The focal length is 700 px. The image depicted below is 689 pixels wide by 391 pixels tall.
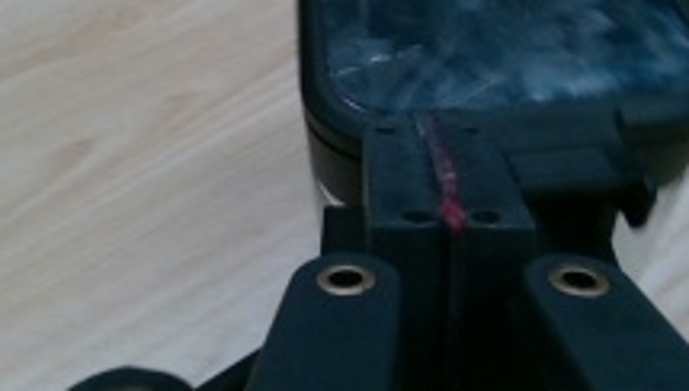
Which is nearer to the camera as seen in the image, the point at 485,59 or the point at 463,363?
the point at 463,363

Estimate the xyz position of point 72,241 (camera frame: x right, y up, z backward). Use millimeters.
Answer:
(-79, -13, -206)

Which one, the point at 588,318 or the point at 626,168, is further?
the point at 626,168

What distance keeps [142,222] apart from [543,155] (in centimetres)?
14.2

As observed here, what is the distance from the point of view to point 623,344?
6.3 cm

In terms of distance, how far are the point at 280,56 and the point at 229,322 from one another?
4.27 inches

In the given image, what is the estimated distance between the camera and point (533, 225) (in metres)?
0.078

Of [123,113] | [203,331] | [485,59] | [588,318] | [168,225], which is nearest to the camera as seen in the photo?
[588,318]

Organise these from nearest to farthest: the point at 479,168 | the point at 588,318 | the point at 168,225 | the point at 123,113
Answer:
the point at 588,318, the point at 479,168, the point at 168,225, the point at 123,113

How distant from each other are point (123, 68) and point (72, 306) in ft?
0.324

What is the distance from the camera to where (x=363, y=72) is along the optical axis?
0.391 feet

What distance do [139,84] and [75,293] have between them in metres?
0.085

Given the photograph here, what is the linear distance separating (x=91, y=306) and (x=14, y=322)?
2.0 cm

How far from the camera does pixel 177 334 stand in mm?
185

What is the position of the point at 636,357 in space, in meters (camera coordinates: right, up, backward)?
(0.026, -0.014, -0.062)

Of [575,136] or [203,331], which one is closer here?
[575,136]

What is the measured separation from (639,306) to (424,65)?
0.062 meters

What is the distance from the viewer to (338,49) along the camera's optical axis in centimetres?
12.5

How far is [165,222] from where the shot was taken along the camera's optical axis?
20.8 centimetres

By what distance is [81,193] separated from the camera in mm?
217

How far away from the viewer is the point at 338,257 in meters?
0.078

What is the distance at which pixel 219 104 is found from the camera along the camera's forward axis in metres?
0.240

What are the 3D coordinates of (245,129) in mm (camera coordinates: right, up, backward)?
(-33, 22, -232)
